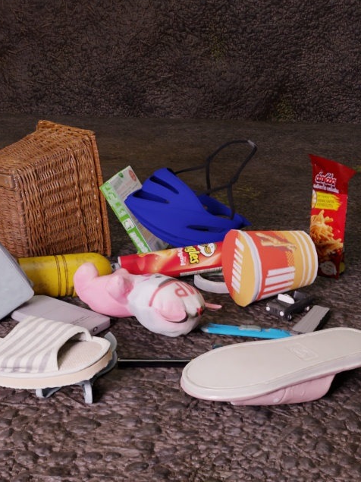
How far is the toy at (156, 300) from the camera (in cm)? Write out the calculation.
Edges: (75, 272), (201, 317)
Actual size across the view ~ 19.9 cm
Apparent size = sqrt((201 - 75)**2 + (317 - 272)**2) = 134 px
Focal length ~ 700 px
Depth = focal length * actual size / apparent size = 700 * 19.9 / 134 = 104.0 cm
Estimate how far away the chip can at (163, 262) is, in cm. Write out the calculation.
Edges: (119, 266), (222, 252)
Actual size across the view ~ 18.0 cm
Apparent size = sqrt((222 - 119)**2 + (266 - 252)**2) = 104 px
Depth = focal length * actual size / apparent size = 700 * 18.0 / 104 = 121.2 cm
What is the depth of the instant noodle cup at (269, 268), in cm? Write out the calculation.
Edges: (221, 267), (318, 267)
Actual size across the view ~ 15.9 cm
Apparent size = 318 - 221 = 97 px
Depth = focal length * actual size / apparent size = 700 * 15.9 / 97 = 114.7 cm
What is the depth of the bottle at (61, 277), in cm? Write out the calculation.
Edges: (27, 277), (112, 270)
Actual size across the view ~ 14.1 cm
Apparent size = sqrt((112 - 27)**2 + (277 - 270)**2) = 85 px
Depth = focal length * actual size / apparent size = 700 * 14.1 / 85 = 116.1 cm
